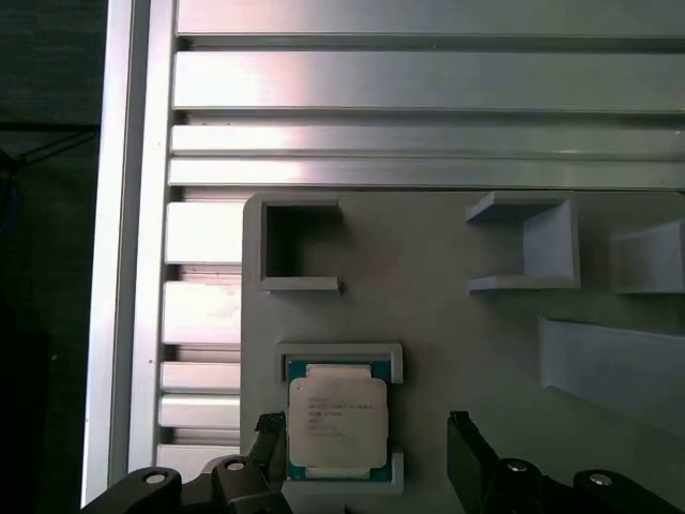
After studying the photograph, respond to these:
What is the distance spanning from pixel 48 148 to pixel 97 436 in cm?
104.6

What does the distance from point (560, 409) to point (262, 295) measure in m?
0.15

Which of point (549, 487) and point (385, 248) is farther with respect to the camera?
point (385, 248)

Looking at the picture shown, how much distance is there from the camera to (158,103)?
0.22 meters

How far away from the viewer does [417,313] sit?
20.1 centimetres

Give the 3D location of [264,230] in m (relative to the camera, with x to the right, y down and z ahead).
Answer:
(-0.030, -0.012, 0.168)

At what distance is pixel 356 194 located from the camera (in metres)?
0.21

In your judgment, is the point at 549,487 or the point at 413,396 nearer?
the point at 549,487

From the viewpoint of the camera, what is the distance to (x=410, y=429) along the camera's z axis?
0.20 m

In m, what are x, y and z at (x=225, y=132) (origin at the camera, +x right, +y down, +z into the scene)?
(-0.059, -0.066, 0.218)

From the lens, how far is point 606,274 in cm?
20.0

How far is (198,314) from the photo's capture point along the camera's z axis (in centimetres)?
21.1

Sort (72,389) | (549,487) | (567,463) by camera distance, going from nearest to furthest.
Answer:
(549,487)
(567,463)
(72,389)

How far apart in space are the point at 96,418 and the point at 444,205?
200 millimetres

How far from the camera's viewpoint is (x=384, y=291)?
0.20 metres

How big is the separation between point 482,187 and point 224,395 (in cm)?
16.4

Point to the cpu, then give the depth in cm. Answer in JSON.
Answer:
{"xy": [337, 419], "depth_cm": 18.3}

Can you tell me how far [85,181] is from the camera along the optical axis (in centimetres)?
109.5
